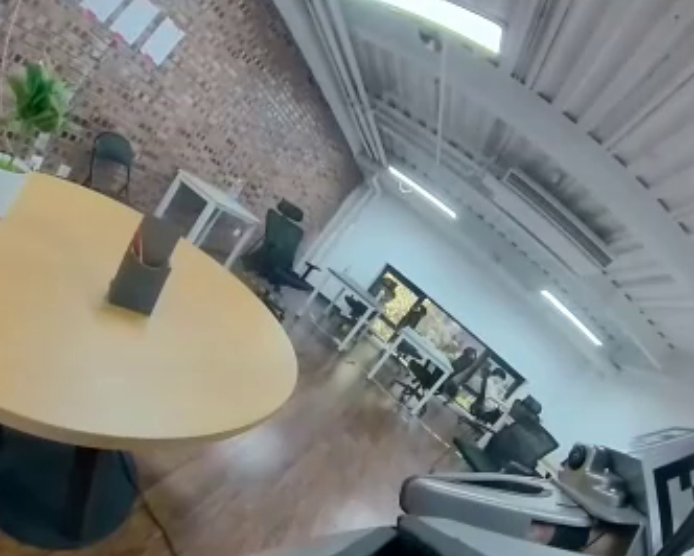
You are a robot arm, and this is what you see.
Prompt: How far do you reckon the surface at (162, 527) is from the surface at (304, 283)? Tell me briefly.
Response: ~2.64 meters

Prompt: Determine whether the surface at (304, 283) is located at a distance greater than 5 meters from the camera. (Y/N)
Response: N

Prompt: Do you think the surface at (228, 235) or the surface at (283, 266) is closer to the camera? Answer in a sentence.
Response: That would be the surface at (283, 266).

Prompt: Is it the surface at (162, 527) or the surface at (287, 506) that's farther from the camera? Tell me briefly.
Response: Probably the surface at (287, 506).

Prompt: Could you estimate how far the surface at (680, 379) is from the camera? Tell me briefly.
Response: 2.41 meters from the camera.

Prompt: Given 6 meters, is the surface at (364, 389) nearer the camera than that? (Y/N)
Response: Y

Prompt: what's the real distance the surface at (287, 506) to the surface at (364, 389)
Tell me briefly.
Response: Roughly 2.09 meters in a straight line.

